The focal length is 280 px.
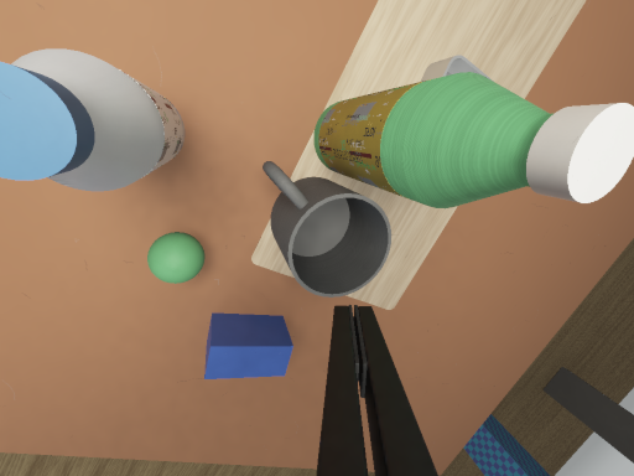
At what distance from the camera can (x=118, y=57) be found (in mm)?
192

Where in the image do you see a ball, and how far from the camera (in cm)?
[176,257], 21.2 cm

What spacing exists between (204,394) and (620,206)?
0.67 metres

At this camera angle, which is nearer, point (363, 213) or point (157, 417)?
point (363, 213)

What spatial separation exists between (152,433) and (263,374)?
0.539ft

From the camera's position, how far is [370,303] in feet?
1.13

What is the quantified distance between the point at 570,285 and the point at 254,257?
540 millimetres

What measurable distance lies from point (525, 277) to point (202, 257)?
18.25 inches

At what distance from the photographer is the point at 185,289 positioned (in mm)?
265

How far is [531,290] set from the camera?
444mm

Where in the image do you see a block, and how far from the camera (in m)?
[247,346], 0.250 m

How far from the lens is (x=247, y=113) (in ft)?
0.75

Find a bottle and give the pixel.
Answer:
[474,143]

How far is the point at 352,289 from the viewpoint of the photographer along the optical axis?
0.23 meters

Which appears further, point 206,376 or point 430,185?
point 206,376

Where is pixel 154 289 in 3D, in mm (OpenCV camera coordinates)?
(-151, 48, 256)

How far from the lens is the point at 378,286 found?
340 mm

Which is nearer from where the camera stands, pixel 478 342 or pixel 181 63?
pixel 181 63

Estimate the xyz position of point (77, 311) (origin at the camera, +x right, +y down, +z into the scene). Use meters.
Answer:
(-0.210, 0.064, 0.242)

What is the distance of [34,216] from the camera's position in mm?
209

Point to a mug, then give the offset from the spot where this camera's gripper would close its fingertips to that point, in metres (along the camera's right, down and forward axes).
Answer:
(330, 233), offset (0.000, -0.036, 0.179)
